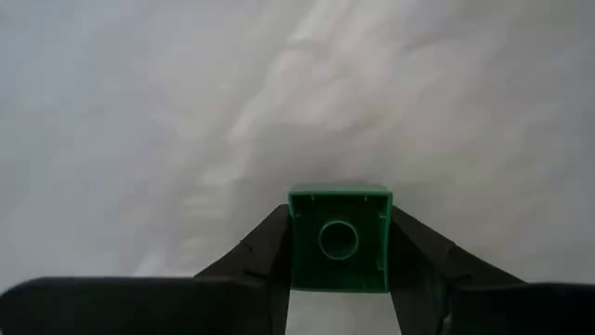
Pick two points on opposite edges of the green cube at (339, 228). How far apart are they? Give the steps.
Physical span ≈ 3.2 cm
Edges: (338, 291), (340, 186)
Apparent span = √((340 − 338)² + (291 − 186)²) = 105 px
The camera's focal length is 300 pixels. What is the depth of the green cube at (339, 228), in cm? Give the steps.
Distance from the camera = focal length × physical span ÷ apparent span = 300 × 3.2 ÷ 105 = 9.1 cm
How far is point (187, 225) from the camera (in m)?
0.117
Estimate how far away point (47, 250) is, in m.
0.115
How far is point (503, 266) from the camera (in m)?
0.122
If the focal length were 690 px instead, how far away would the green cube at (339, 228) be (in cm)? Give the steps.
Distance from the camera = focal length × physical span ÷ apparent span = 690 × 3.2 ÷ 105 = 21.0 cm
